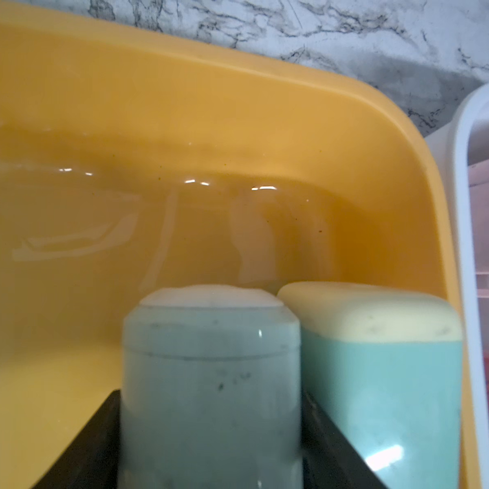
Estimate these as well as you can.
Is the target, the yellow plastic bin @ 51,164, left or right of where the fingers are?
Confirmed: left.

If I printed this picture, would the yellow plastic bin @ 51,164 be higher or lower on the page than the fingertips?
In the picture, the yellow plastic bin @ 51,164 appears higher than the fingertips.

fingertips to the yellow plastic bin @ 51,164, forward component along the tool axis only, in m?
It's 0.077 metres.

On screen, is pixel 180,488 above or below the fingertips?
Pixel 180,488 appears below the fingertips in the picture.

